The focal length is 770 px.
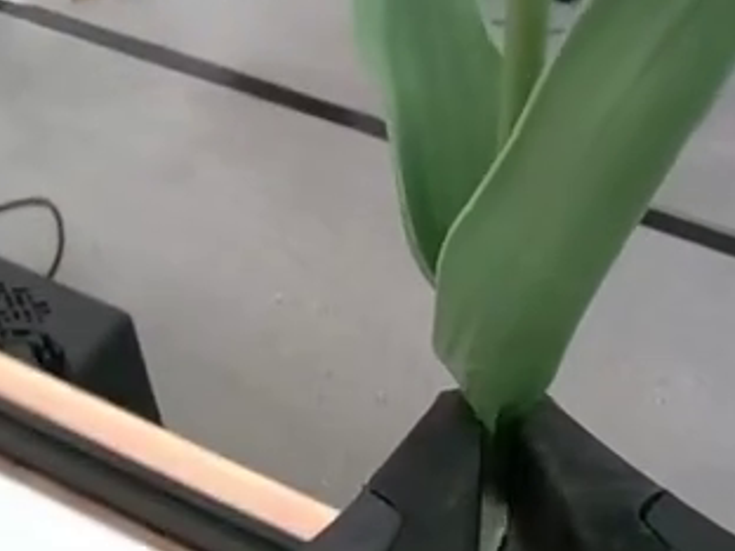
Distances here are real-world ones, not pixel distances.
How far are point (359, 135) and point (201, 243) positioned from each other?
0.508 m

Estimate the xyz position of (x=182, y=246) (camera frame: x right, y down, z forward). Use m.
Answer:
(-0.379, -0.060, 1.619)

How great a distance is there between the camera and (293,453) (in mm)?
1313

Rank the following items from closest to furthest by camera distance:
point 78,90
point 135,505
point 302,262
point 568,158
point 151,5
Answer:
point 568,158 < point 135,505 < point 302,262 < point 78,90 < point 151,5

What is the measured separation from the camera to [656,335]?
1.513m

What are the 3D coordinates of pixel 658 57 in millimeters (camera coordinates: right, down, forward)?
(34, -25, 86)

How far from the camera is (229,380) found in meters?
1.406

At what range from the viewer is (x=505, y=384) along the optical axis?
0.342ft

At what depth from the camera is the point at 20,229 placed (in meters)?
1.626

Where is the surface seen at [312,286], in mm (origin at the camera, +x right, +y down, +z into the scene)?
(-109, 23, 1568)

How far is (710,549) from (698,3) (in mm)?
59

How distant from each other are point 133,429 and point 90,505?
3.7 centimetres

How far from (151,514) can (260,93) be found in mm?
1754

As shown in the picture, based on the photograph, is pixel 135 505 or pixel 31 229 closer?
pixel 135 505

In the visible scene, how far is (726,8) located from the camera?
0.084 metres

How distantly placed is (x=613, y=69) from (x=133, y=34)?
223.3 cm

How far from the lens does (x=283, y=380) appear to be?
1.412 meters

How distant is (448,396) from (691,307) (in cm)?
161.6

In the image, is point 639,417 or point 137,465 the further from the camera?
point 639,417

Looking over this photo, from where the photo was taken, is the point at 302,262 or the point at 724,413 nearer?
the point at 724,413

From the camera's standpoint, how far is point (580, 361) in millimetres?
1454

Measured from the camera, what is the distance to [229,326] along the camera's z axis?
1.489 meters

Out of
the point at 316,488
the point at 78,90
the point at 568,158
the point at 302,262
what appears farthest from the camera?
the point at 78,90
